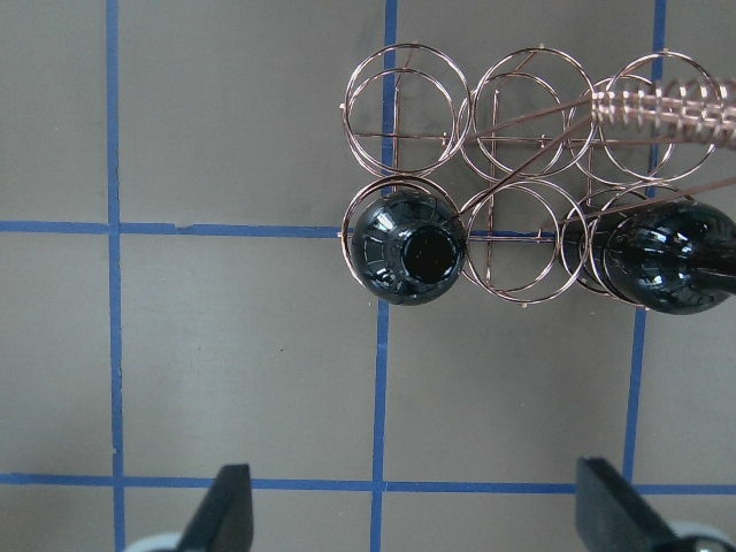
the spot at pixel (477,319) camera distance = 48.9 centimeters.
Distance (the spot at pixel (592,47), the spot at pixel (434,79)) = 15.5 centimeters.
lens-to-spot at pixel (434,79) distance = 43.0 centimeters.
